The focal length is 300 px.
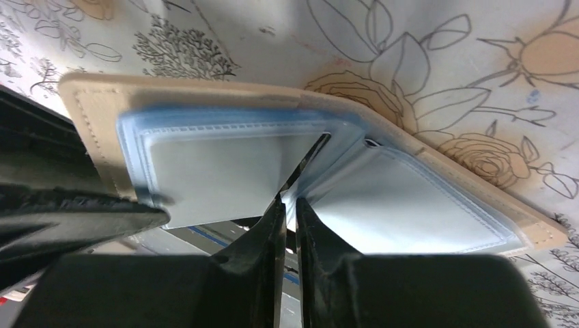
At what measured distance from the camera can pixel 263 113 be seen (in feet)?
0.283

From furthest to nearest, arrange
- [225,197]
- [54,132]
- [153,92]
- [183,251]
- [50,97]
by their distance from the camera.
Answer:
[183,251] > [50,97] > [225,197] > [54,132] > [153,92]

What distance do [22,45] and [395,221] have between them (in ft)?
0.675

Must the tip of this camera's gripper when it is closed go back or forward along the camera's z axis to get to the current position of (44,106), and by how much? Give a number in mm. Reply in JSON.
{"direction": "forward", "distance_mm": 53}

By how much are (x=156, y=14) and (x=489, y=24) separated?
0.318 feet

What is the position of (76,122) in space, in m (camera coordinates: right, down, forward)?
(-0.055, -0.011, 0.074)

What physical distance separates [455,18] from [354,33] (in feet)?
0.075

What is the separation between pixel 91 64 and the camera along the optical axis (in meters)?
0.138

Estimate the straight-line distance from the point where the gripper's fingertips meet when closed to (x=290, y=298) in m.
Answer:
0.219

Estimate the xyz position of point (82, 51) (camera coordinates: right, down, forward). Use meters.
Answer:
(-0.096, -0.053, 0.133)

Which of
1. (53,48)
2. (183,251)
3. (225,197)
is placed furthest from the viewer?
(183,251)

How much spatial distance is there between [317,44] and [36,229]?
0.098 m

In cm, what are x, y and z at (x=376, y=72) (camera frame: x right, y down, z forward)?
(2.3, -2.6, 8.2)

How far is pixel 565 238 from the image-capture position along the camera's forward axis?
0.323ft

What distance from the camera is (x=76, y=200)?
8.8 centimetres

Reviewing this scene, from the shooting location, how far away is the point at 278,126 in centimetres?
9.1

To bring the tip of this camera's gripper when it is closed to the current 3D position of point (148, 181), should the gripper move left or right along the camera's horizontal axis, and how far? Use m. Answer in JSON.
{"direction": "left", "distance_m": 0.047}

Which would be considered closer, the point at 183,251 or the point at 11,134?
the point at 11,134

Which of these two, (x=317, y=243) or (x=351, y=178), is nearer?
(x=317, y=243)

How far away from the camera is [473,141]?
3.36 inches

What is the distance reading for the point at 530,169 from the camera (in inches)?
3.33

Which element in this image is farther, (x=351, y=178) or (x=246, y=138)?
(x=351, y=178)

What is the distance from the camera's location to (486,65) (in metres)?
0.069

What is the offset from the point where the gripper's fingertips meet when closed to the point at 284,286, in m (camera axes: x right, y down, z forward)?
(-0.007, 0.102, 0.149)

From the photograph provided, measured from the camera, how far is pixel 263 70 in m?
0.098

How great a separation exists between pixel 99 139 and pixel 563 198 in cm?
13.6
